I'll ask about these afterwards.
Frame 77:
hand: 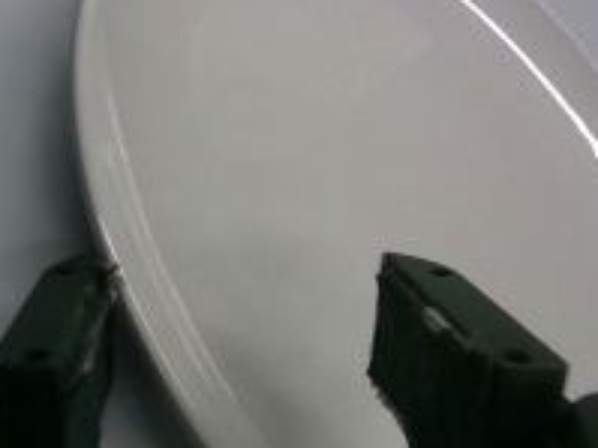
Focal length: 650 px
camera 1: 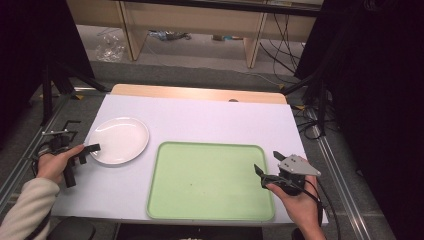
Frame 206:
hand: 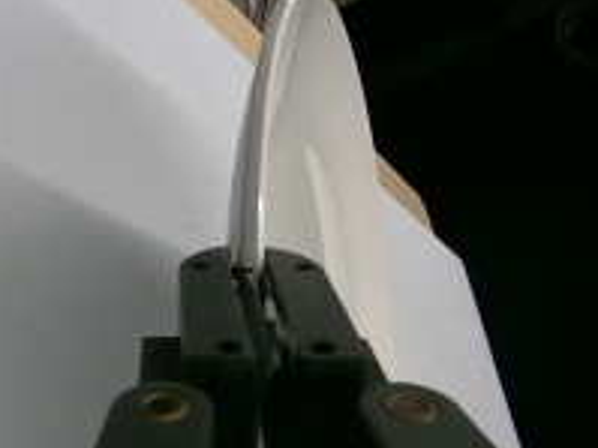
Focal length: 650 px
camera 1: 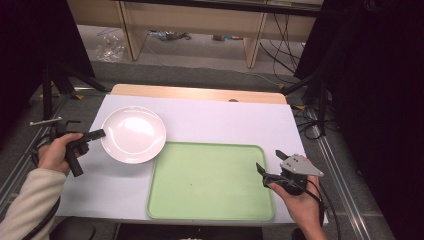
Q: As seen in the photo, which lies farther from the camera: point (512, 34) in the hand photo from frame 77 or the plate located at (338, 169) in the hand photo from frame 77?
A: Point (512, 34) in the hand photo from frame 77.
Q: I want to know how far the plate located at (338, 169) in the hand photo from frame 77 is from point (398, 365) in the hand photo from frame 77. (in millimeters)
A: 77 millimeters.
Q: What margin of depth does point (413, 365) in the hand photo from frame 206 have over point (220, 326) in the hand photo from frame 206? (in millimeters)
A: 416 millimeters.
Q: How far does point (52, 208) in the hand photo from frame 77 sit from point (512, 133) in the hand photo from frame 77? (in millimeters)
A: 157 millimeters.
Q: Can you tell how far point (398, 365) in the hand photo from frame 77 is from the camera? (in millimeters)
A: 95 millimeters.
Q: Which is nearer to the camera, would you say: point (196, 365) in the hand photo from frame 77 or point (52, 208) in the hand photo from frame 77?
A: Point (196, 365) in the hand photo from frame 77.
